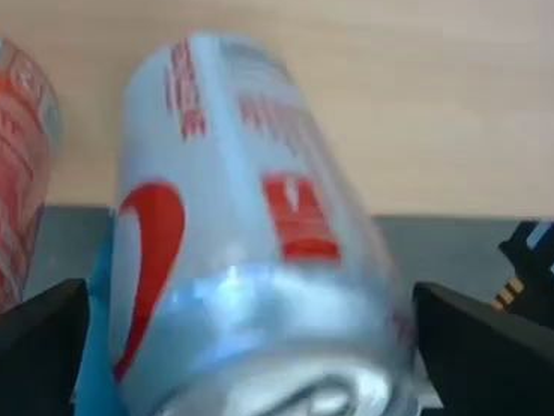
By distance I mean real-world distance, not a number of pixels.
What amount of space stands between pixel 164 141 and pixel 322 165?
0.038 meters

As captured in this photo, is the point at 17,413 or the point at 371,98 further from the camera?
the point at 371,98

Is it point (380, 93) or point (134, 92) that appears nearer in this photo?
point (134, 92)

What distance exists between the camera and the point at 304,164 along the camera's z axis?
111 mm

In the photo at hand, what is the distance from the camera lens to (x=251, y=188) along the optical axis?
10.1 centimetres

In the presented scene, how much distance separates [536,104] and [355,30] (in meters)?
0.090

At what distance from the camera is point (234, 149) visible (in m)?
0.109

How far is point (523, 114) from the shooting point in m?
0.219

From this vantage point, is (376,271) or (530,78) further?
(530,78)

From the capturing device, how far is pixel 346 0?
0.555 feet

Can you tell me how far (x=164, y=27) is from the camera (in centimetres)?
16.0

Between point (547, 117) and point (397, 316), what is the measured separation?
0.544 ft

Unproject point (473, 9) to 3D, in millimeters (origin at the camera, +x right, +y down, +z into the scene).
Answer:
(68, -70, 182)

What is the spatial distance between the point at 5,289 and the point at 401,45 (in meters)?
0.155

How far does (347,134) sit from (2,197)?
13.9 centimetres

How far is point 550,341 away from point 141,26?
0.141 meters

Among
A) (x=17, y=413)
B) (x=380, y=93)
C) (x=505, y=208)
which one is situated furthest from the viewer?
(x=505, y=208)

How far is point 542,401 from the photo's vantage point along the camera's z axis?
77 mm

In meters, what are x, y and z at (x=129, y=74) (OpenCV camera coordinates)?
(-0.052, -0.047, 0.167)

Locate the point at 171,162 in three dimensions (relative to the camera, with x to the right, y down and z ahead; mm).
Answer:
(-24, -10, 110)

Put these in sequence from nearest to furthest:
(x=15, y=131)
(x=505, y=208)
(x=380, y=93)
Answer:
(x=15, y=131)
(x=380, y=93)
(x=505, y=208)

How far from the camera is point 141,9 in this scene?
0.155 m

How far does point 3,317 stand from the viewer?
76 mm
